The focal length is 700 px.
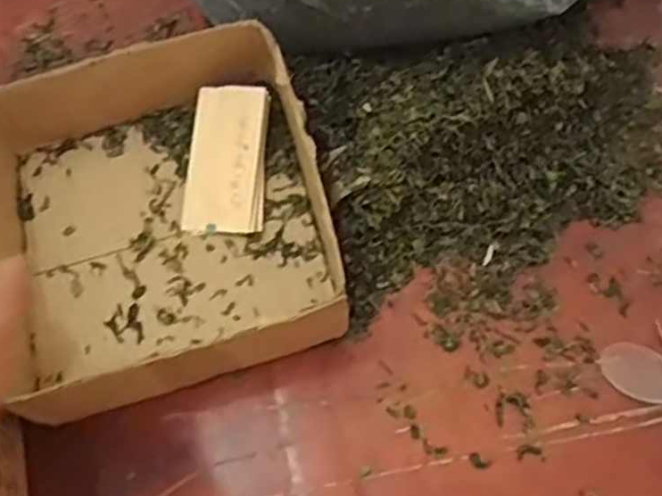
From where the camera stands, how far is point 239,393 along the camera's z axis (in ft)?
1.53

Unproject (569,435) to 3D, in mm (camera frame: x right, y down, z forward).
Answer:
(154, 121, 458)

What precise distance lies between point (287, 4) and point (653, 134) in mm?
304

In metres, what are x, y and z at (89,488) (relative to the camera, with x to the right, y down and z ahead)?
(-0.151, 0.151, 0.453)

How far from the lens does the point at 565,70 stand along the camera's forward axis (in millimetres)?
506

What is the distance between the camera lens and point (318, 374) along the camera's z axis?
47.2cm

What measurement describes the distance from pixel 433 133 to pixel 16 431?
13.33 inches

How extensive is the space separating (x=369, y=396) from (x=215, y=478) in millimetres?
111

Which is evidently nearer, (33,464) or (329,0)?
(33,464)

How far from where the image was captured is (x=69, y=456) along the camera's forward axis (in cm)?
46.0

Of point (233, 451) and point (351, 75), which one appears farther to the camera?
point (351, 75)

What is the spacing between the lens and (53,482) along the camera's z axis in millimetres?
455

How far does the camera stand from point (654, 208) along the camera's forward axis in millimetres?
522

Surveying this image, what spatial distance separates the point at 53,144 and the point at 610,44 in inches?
18.41

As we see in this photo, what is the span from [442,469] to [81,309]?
268mm

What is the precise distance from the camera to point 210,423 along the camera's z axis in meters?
0.46

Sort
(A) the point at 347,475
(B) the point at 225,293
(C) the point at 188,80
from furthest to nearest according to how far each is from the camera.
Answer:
(C) the point at 188,80 → (B) the point at 225,293 → (A) the point at 347,475

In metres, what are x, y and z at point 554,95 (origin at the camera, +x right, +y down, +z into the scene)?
(0.164, -0.112, 0.508)

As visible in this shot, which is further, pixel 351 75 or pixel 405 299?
pixel 351 75

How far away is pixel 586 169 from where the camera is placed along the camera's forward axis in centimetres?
52.5

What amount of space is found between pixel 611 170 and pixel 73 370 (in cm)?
41.3

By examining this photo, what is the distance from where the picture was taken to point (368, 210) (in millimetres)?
486

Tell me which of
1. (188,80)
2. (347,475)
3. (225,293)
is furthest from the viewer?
(188,80)
